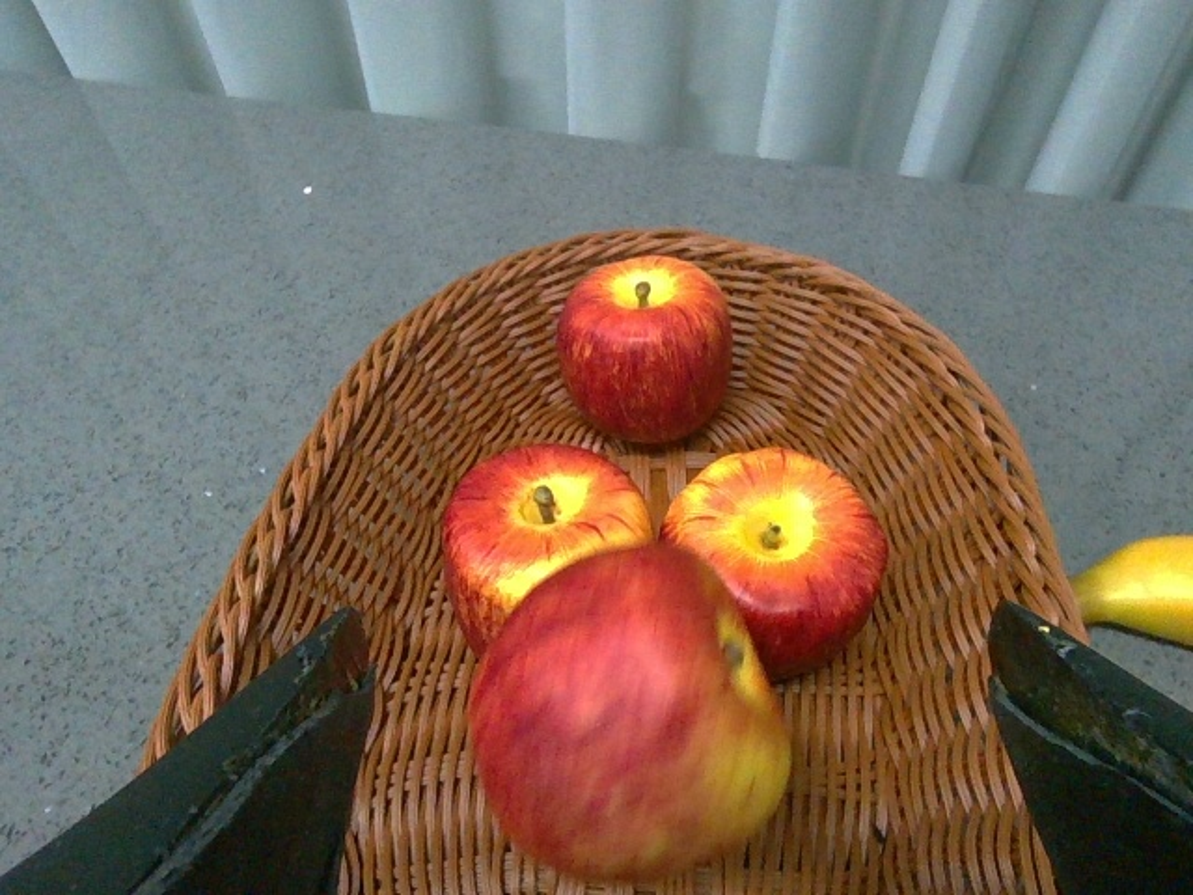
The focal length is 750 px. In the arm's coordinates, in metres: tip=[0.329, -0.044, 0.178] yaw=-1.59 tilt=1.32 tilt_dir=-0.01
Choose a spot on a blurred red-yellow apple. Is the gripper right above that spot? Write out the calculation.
Blurred red-yellow apple: at (625, 716)
Spot straight below the gripper: (642, 757)
Offset right in the image ≈ -0.003 m
Offset up in the image ≈ 0.006 m
Image right, in the arm's axes = (cos(yaw), sin(yaw)) = (cos(-1.59), sin(-1.59)) = (-0.019, -1.000)
Image up, in the arm's axes = (-sin(yaw), cos(yaw)) = (1.000, -0.019)
Move = offset right × image right + offset up × image up = -0.003 × (-0.019, -1.000) + 0.006 × (1.000, -0.019) = (0.006, 0.003) m
Goal = tip + move = (0.329, -0.044) + (0.006, 0.003) = (0.335, -0.041) m
Length of the move = √(0.006² + 0.003²) = 0.007 m
Lined up (within 0.02 m)? 0.007 < 0.02, so yes
